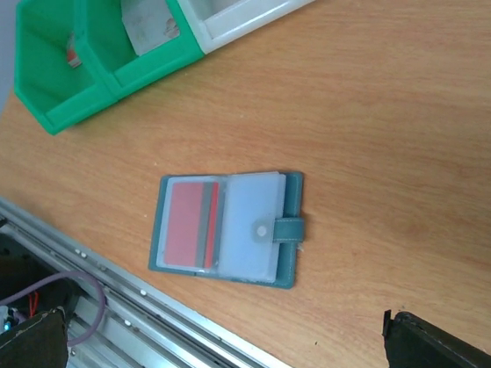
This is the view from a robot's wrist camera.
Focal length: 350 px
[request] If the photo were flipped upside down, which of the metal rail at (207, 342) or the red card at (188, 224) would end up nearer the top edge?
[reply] The metal rail
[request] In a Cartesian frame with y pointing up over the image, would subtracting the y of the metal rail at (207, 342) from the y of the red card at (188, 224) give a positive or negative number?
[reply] Positive
